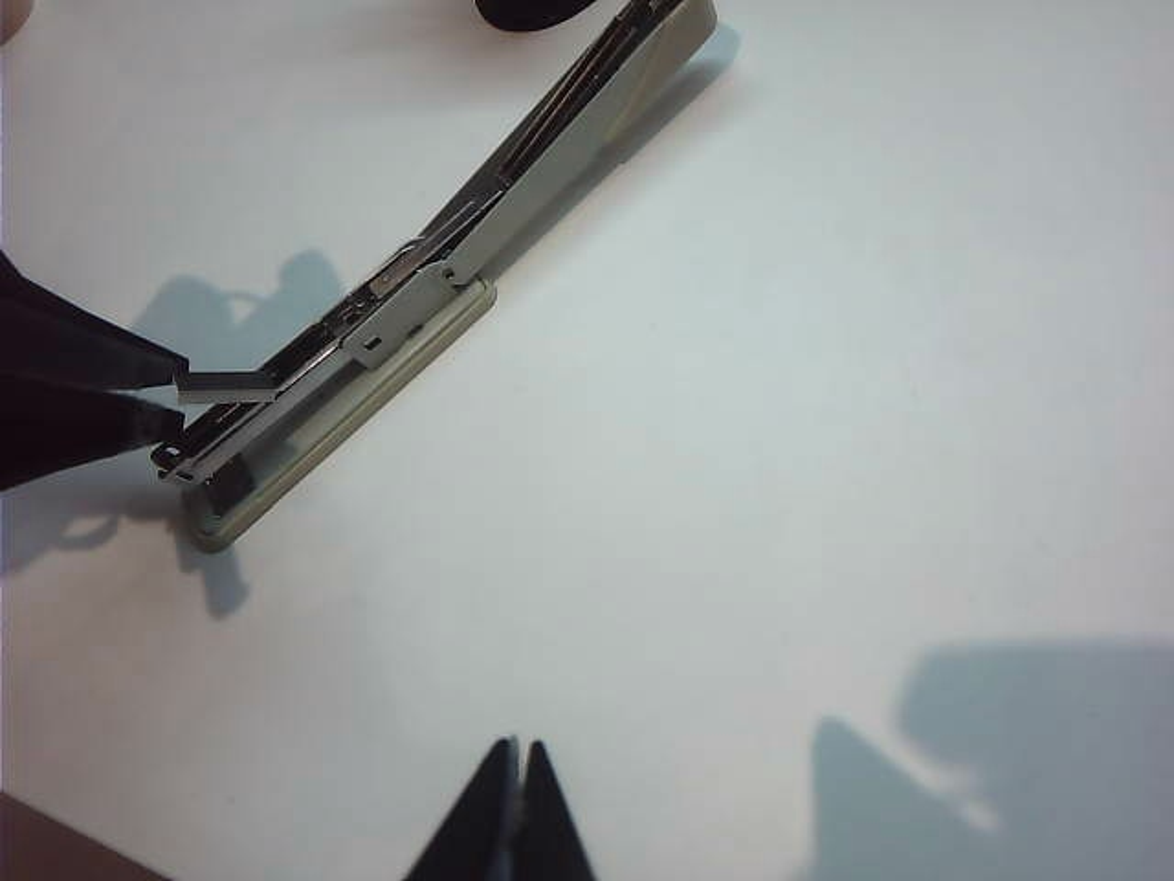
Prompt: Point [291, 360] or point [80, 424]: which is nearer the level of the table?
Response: point [291, 360]

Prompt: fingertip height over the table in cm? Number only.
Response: 16.2

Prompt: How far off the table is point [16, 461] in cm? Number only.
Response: 9.6

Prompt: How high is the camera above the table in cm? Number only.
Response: 25.4

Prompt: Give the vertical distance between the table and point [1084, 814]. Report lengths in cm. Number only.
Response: 0.0

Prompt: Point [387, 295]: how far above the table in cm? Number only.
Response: 2.9

